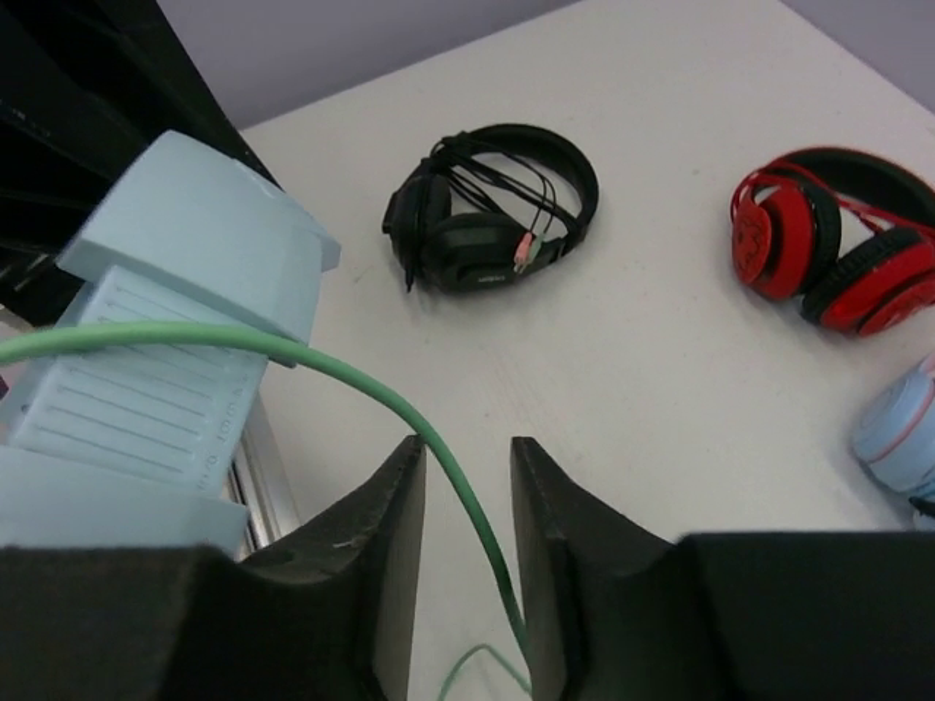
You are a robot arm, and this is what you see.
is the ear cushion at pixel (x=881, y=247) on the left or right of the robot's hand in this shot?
right
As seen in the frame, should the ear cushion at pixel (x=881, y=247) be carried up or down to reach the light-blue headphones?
down
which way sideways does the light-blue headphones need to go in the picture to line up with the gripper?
left
